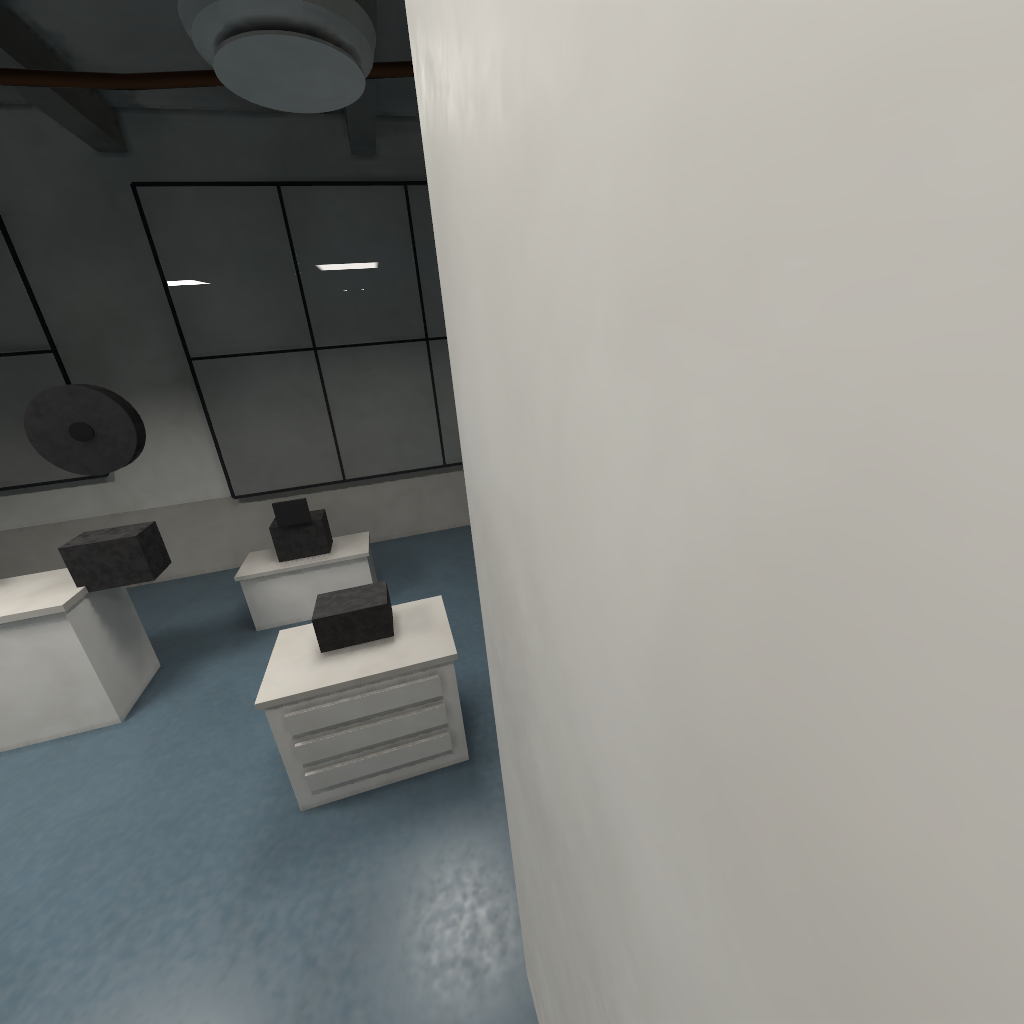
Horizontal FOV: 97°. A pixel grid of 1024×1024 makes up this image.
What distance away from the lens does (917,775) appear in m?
0.094

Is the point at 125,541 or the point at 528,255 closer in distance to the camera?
the point at 528,255

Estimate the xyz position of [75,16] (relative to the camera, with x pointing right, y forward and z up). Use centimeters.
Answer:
(-287.1, 294.0, 325.9)

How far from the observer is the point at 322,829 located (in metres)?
2.369

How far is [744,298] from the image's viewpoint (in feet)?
0.380

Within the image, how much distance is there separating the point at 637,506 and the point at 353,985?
8.374 feet

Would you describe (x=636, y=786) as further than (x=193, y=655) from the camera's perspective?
No

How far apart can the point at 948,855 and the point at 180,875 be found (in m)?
3.238

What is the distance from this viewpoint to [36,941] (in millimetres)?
2002

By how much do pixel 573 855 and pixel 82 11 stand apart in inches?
204.81

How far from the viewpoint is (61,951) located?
6.427 feet

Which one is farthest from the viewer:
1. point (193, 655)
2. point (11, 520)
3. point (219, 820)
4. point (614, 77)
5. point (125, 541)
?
point (11, 520)

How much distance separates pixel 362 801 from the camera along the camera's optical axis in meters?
2.499

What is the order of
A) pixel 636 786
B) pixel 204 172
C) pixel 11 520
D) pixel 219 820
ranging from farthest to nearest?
pixel 11 520 → pixel 204 172 → pixel 219 820 → pixel 636 786

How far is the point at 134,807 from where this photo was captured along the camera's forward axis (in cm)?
258.1

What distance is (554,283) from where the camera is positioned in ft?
0.749

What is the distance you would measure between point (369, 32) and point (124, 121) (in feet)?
11.415

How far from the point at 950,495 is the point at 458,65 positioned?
41.9 cm

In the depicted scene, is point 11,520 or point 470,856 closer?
point 470,856

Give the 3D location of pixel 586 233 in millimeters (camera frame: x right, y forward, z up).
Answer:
(31, 188, 117)

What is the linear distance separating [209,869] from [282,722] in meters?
0.795

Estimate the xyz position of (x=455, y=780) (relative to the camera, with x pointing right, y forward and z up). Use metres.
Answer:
(-0.325, 2.572, -1.545)

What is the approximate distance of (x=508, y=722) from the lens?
65.9 cm
